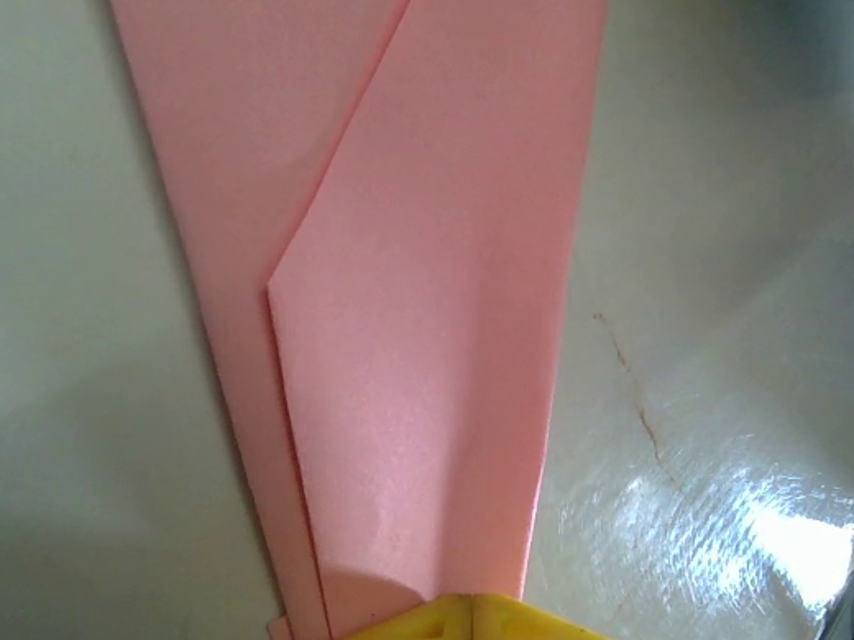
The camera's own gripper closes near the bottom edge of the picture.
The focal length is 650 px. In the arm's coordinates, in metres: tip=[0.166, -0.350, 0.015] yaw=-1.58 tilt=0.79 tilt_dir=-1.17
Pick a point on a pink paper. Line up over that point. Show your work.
Pink paper: at (417, 284)
Spot straight below the gripper: (462, 624)
Gap right in the picture ≈ -0.008 m
Gap up in the picture ≈ 0.049 m
Picture right, in the arm's axes = (cos(yaw), sin(yaw)) = (cos(-1.58), sin(-1.58)) = (-0.009, -1.000)
Picture up, in the arm's axes = (-sin(yaw), cos(yaw)) = (1.000, -0.009)
Move = gap right × picture right + gap up × picture up = -0.008 × (-0.009, -1.000) + 0.049 × (1.000, -0.009) = (0.049, 0.008) m
Goal = tip + move = (0.166, -0.350) + (0.049, 0.008) = (0.215, -0.342) m
Distance to move = √(0.049² + 0.008²) = 0.050 m
Lined up already (within 0.02 m)? 0.050 ≥ 0.02, so no
